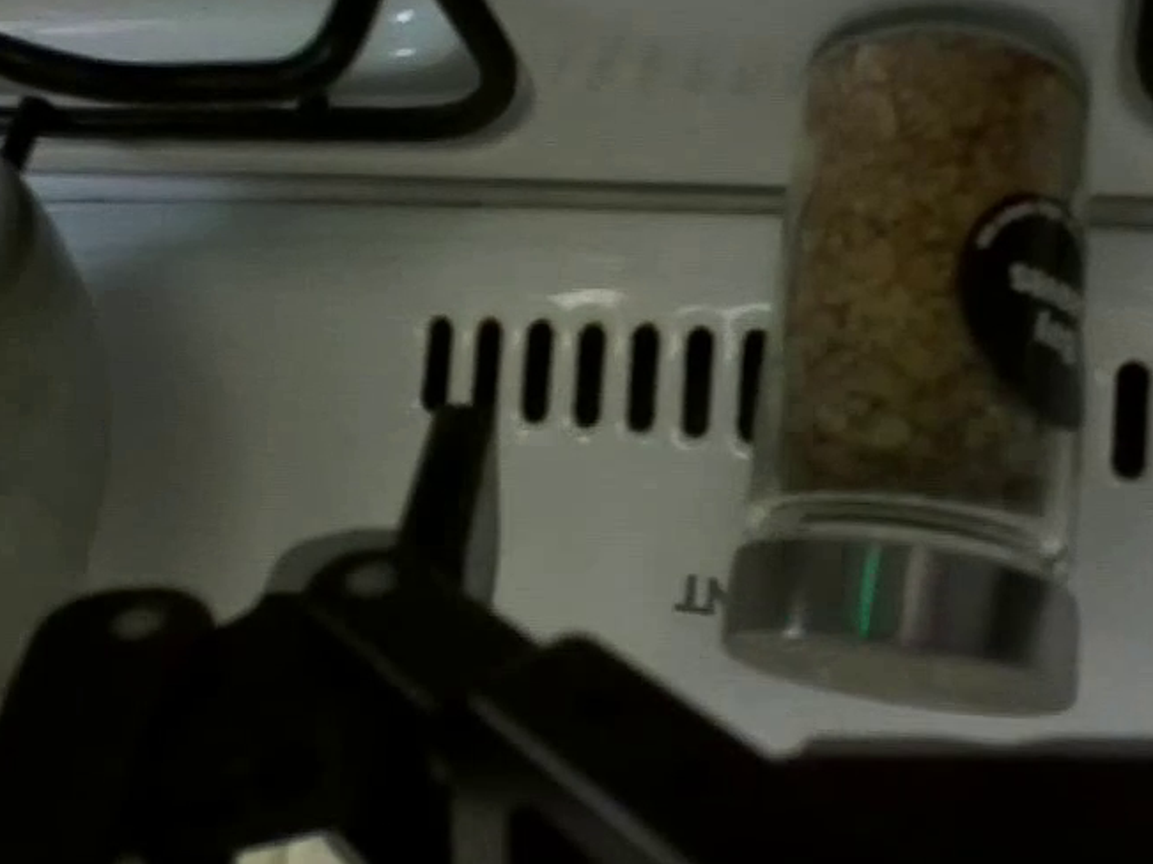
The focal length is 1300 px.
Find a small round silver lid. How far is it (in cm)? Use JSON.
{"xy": [889, 620], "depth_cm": 16.8}
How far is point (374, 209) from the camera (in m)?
0.271
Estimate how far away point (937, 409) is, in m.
0.175
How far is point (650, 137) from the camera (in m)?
0.236
